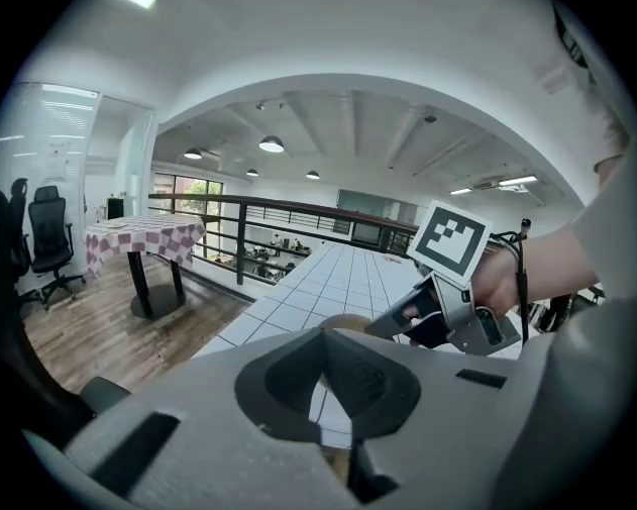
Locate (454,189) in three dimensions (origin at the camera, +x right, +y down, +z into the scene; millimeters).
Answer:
(6237, -3006, 5229)

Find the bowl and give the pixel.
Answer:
(340, 323)

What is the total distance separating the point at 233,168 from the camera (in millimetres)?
4792

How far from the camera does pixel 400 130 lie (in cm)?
308.9

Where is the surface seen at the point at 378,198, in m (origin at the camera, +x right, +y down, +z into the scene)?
(2.668, -2.542, 6.322)

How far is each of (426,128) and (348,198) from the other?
414.6 centimetres

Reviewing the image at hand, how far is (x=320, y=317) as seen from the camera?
0.309 metres

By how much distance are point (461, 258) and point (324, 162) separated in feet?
22.898

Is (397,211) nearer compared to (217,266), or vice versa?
(217,266)

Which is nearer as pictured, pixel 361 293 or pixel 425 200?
pixel 361 293

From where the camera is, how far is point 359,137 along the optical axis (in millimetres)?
4124

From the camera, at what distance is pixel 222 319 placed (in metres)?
1.097

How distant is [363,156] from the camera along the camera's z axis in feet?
17.677

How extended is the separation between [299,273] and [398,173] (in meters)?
7.140

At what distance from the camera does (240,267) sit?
4.793 feet

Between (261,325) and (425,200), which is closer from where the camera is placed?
(261,325)

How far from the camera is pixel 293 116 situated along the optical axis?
3281mm

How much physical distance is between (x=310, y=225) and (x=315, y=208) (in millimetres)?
5759
